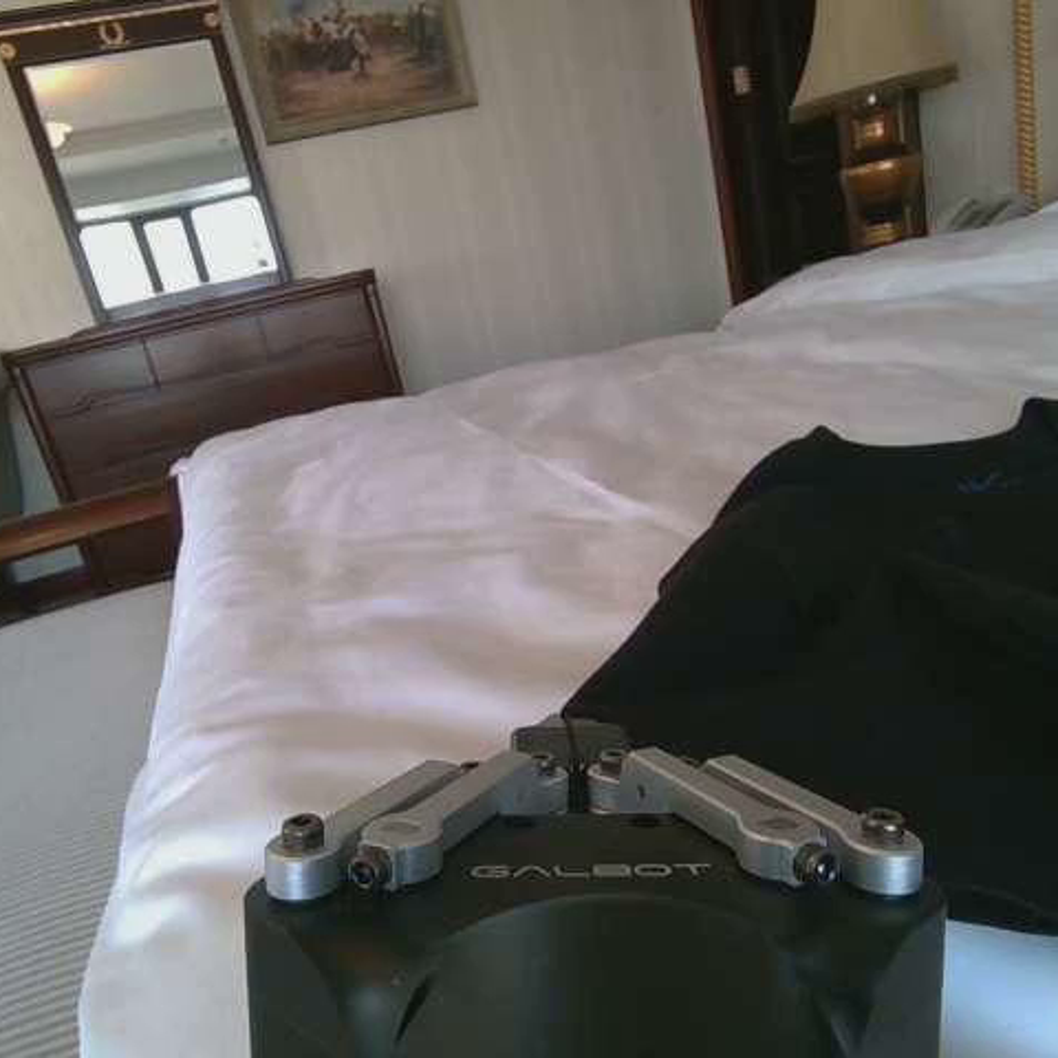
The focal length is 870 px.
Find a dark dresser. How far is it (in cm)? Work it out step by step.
Location: (124, 397)
Endpoints: (36, 431), (383, 321)
Size in the image = √((383 − 36)² + (431 − 321)²) = 364 px
Real size ≈ 112.3 cm
Distance from the camera = focal length × real size ÷ size in the image = 870 × 112.3 ÷ 364 = 268.4 cm
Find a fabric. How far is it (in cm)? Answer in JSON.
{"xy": [408, 571], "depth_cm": 55.6}
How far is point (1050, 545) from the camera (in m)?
0.373
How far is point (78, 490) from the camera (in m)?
2.711
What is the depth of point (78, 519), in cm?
136.8
